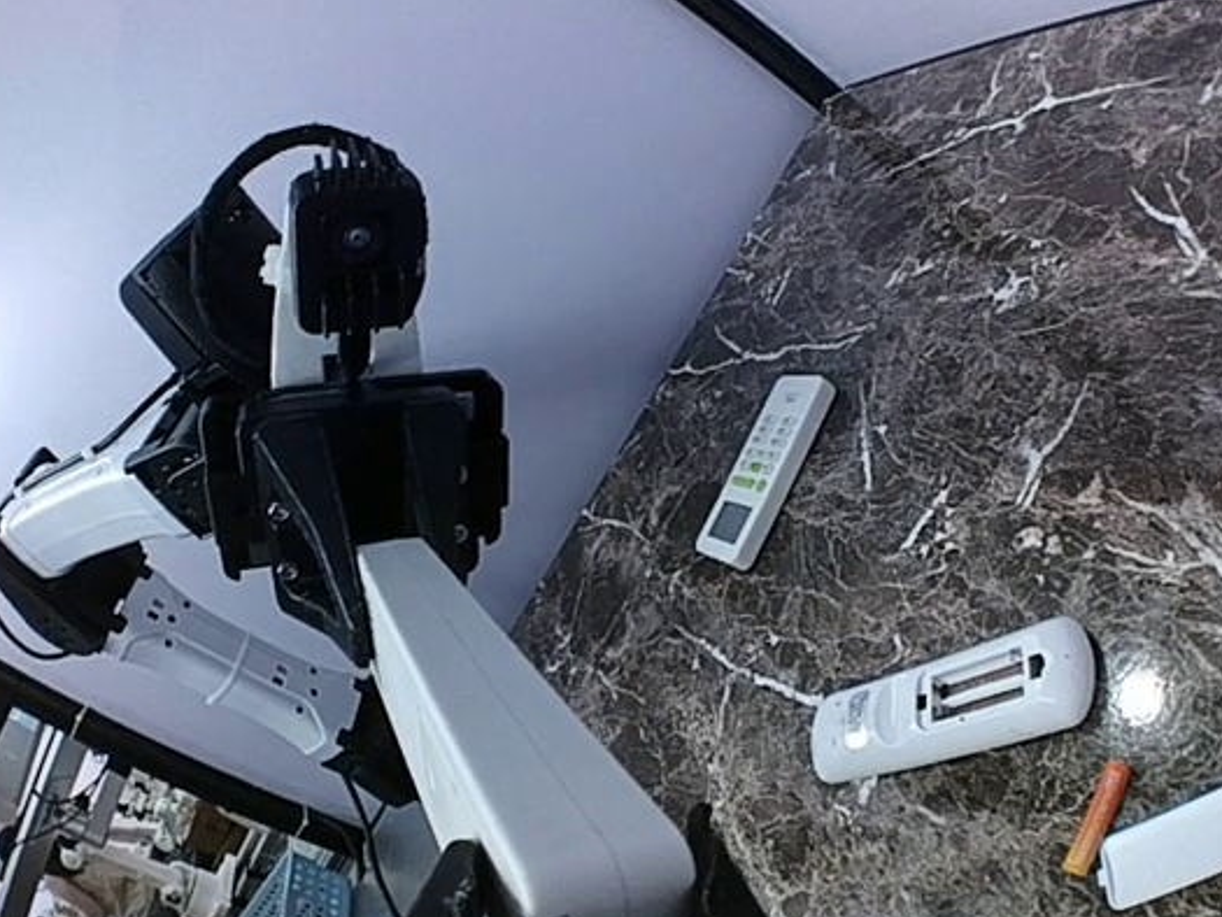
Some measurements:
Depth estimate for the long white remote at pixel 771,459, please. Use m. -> About 0.511 metres
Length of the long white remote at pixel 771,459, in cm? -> About 13.7 centimetres
